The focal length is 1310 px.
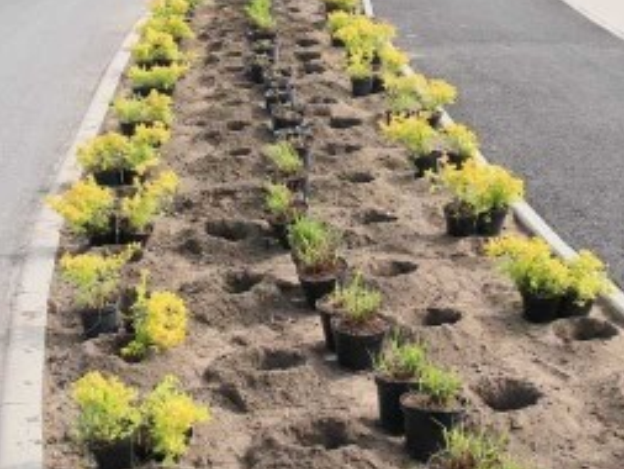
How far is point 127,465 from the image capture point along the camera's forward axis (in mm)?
4547

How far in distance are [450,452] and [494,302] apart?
78.3 inches

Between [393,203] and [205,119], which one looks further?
[205,119]

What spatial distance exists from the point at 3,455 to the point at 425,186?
3706 millimetres

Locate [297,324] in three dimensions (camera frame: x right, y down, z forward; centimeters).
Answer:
(-7, 40, 583)

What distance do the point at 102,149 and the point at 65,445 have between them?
120 inches

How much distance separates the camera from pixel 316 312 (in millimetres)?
5885

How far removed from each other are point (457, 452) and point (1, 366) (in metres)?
2.24

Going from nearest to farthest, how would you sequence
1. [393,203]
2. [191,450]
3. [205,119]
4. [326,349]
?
[191,450], [326,349], [393,203], [205,119]

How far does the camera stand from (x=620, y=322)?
19.9ft

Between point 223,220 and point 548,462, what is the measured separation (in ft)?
9.43

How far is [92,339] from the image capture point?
5720 mm

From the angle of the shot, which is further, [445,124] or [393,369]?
[445,124]

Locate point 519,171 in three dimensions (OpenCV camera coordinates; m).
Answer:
(1.37, -0.42, 8.62)

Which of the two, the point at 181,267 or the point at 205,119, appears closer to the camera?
the point at 181,267

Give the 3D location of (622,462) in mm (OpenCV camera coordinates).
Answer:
(1084, 793, 4616)

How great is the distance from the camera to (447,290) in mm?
6184

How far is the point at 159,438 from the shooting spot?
448 centimetres

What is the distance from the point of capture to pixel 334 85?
10.3 m

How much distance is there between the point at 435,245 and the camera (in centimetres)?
685

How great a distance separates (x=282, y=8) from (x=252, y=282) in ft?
26.9

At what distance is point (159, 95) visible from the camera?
29.4ft

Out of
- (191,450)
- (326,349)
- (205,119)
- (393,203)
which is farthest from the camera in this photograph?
(205,119)
